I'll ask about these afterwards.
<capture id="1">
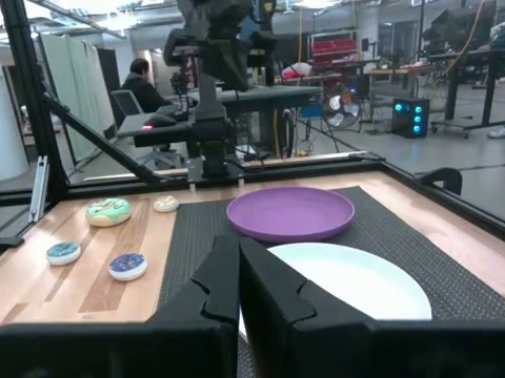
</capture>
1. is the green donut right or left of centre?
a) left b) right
a
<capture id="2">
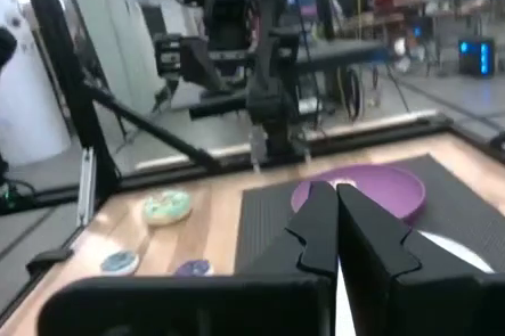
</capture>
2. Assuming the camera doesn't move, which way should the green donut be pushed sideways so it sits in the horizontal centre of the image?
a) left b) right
b
